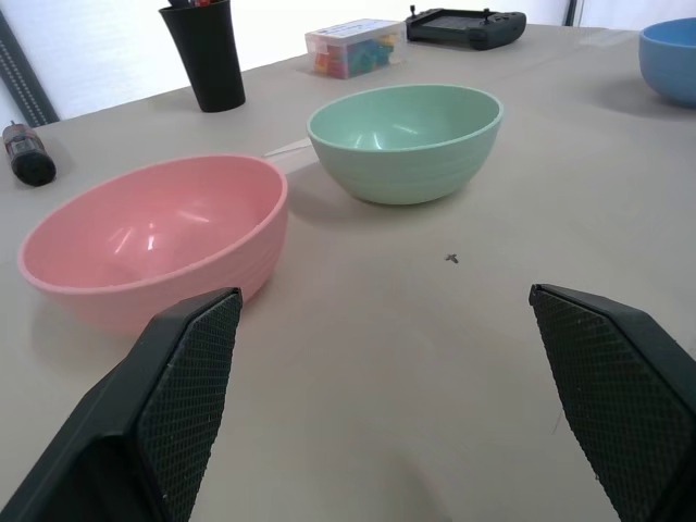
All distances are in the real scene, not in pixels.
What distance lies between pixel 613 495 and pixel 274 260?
188 millimetres

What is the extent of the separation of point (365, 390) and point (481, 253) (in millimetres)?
115

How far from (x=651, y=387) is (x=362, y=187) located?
9.55 inches

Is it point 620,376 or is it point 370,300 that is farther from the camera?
point 370,300

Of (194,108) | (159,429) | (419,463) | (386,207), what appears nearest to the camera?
(159,429)

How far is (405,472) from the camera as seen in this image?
0.160m

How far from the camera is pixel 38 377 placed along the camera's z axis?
0.225 meters

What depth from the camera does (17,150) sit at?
44.6cm

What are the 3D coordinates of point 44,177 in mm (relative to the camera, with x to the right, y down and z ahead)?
(-326, -93, 454)

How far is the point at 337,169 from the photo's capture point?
28.5 centimetres

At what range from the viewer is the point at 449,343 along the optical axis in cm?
20.8

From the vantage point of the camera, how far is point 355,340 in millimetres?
218

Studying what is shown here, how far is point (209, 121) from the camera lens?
1.834ft

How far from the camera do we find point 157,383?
0.203 feet

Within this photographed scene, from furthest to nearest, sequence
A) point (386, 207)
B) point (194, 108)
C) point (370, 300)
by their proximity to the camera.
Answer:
point (194, 108) > point (386, 207) > point (370, 300)

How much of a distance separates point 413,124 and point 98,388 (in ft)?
1.160

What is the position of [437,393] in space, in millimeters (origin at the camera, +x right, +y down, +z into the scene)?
(39, 56, 185)

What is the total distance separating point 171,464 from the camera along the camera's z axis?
0.064 meters

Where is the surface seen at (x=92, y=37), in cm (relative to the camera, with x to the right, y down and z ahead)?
(-45.8, -41.0, 76.0)

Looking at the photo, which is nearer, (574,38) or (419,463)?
(419,463)

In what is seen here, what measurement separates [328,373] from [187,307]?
0.429ft
